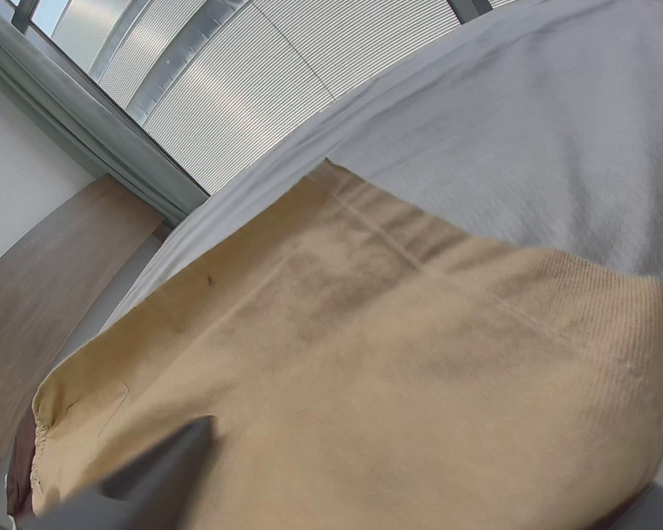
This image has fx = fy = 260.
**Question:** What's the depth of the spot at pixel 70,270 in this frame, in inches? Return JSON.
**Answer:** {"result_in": 26.5}

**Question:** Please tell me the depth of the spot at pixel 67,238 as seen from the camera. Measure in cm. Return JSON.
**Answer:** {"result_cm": 70.2}

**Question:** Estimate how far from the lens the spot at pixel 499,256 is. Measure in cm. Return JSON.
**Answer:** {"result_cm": 8.1}

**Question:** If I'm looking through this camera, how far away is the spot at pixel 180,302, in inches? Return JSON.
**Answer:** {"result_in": 7.7}

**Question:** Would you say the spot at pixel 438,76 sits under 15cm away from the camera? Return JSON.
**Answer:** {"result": false}

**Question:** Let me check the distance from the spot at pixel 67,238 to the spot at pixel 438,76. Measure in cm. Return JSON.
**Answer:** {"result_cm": 123.8}

